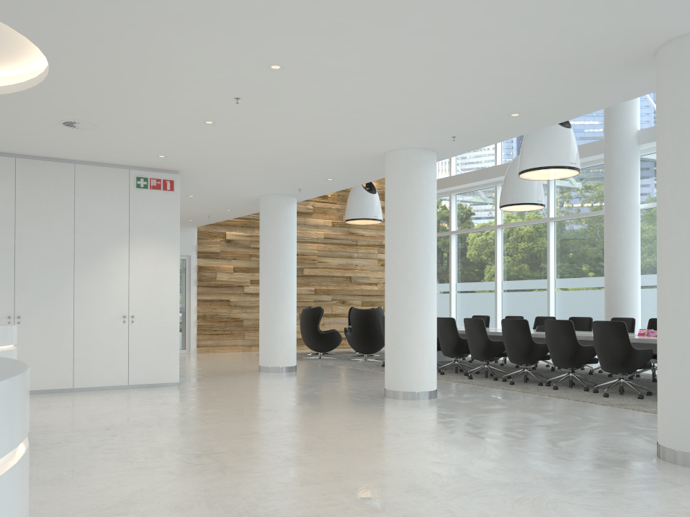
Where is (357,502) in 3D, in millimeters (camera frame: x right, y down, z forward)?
(73, 1416, 3631)

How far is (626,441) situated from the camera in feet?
17.5

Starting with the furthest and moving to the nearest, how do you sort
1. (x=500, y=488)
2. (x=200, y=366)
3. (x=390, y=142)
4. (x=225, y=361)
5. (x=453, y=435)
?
(x=225, y=361) > (x=200, y=366) > (x=390, y=142) > (x=453, y=435) > (x=500, y=488)

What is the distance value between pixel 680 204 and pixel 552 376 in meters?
6.12

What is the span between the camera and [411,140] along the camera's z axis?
7641 mm

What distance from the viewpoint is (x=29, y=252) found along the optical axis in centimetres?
825

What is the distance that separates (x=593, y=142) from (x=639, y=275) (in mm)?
2970

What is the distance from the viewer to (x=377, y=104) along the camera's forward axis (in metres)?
6.30

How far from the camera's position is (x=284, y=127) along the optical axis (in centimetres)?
707

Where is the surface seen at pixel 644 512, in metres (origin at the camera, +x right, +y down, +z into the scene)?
(1.66, 1.41, 3.47)

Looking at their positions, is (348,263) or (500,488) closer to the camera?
(500,488)

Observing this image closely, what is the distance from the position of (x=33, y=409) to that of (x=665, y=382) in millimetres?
6288

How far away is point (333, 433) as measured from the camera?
5.67 metres

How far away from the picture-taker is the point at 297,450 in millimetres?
4970

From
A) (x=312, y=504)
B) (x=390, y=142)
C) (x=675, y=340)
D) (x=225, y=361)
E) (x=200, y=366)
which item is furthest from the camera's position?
(x=225, y=361)

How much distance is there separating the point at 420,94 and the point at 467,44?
1150 mm

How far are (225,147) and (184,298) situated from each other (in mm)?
8336

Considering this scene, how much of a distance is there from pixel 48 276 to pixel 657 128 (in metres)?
7.23

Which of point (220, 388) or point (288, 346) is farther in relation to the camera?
point (288, 346)

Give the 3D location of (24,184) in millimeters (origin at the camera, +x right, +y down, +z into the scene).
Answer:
(-4137, -948, 8289)

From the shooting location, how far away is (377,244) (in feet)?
60.0

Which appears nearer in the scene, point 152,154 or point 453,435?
point 453,435

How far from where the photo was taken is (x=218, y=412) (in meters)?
6.75
